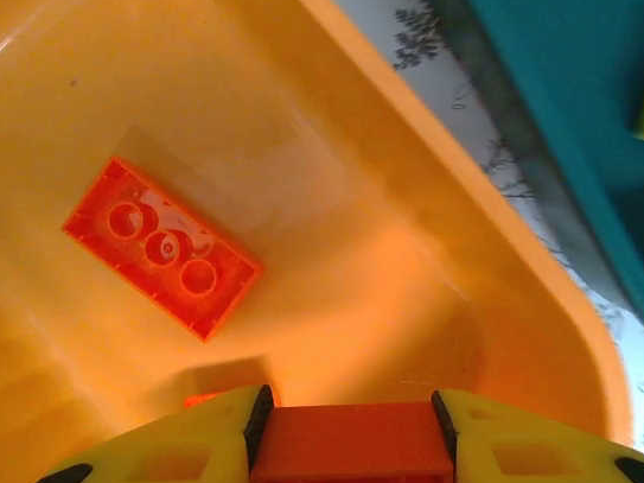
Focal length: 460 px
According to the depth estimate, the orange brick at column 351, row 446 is 7.3 centimeters from the camera.
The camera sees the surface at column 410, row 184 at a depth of 13.4 centimeters.
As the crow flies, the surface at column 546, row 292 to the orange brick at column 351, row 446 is 5.6 centimeters.
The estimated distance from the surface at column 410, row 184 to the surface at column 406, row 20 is 6.8 centimeters.
